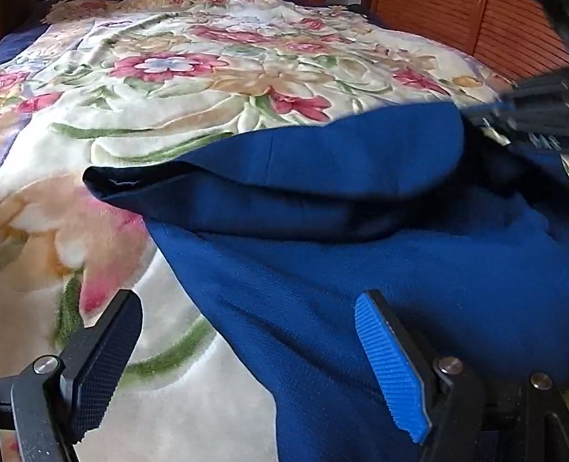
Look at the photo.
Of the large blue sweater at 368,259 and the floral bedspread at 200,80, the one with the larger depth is the floral bedspread.
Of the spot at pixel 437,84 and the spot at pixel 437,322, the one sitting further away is the spot at pixel 437,84.
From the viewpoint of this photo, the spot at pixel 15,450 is 0.10 metres away.
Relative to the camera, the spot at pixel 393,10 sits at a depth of 1.28 metres.
